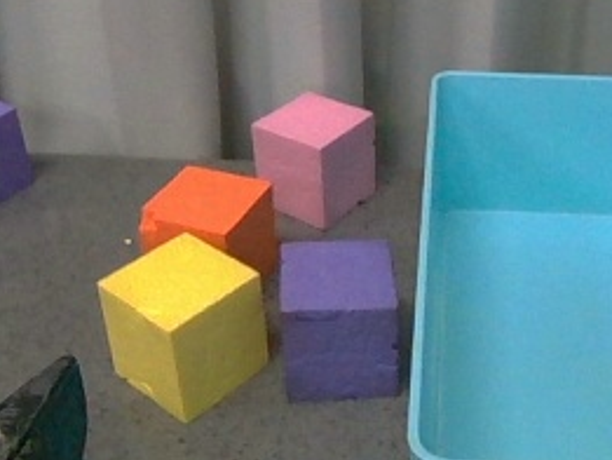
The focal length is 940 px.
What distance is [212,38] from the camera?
0.694 m

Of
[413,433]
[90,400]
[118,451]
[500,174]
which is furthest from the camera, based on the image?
[500,174]

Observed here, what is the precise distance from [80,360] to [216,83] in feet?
0.883

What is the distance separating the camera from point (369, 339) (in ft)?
1.549

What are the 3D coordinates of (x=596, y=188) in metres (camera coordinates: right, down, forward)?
(0.198, -0.028, 0.621)

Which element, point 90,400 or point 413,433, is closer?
point 413,433

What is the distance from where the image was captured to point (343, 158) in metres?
0.632

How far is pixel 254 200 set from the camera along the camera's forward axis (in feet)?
1.804

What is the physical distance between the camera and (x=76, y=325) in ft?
1.840

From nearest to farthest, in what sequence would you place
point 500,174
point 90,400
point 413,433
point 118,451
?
point 413,433, point 118,451, point 90,400, point 500,174

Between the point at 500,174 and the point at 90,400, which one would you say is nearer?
the point at 90,400

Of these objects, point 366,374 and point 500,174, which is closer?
point 366,374

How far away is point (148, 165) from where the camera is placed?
71.5 centimetres

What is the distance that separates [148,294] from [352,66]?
0.278 meters

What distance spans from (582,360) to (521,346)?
0.111ft

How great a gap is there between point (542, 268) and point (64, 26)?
386 millimetres

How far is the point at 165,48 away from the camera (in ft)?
2.232

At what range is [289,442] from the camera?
472mm

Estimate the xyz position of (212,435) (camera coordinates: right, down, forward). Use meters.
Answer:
(-0.046, 0.102, 0.481)

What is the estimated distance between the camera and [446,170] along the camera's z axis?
0.631 meters

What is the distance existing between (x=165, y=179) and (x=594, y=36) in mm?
336

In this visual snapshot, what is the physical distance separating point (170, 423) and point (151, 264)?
0.269ft

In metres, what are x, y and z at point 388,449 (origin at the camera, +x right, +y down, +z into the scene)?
(0.041, 0.107, 0.465)
